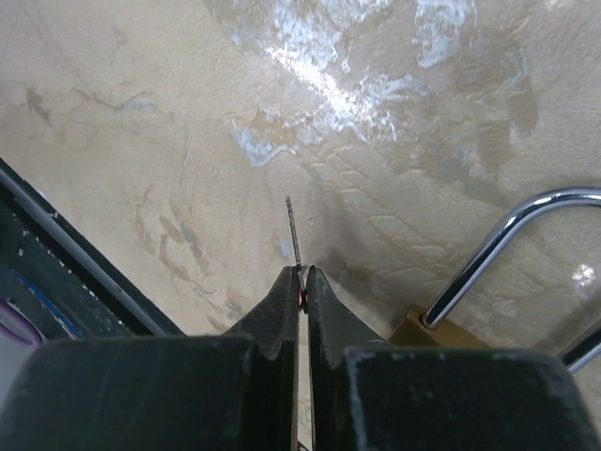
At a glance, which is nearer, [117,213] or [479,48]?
[479,48]

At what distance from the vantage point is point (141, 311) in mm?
255

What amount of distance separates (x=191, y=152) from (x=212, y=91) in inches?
1.29

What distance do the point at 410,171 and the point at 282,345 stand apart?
0.080 m

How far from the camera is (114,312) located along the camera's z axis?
10.54 inches

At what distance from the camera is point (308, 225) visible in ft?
0.515

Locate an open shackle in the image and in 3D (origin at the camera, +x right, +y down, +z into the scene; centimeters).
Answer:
[507, 235], at (6.2, 0.1, 11.3)

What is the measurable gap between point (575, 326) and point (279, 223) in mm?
115

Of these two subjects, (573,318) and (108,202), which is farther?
(108,202)

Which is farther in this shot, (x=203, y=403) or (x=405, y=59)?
(x=405, y=59)

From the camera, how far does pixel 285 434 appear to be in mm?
68

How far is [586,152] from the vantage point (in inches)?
3.99

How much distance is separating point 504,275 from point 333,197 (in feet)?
0.219

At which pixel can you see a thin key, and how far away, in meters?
(294, 231), 0.161 meters

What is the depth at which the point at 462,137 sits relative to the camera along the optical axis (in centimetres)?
11.5

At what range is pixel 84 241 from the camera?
258 millimetres

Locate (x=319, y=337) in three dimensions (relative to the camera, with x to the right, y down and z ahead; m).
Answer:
(0.003, 0.023, 0.079)

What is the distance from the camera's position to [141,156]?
19.3 cm

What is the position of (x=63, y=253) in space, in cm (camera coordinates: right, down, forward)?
(-18.7, 1.7, 28.0)
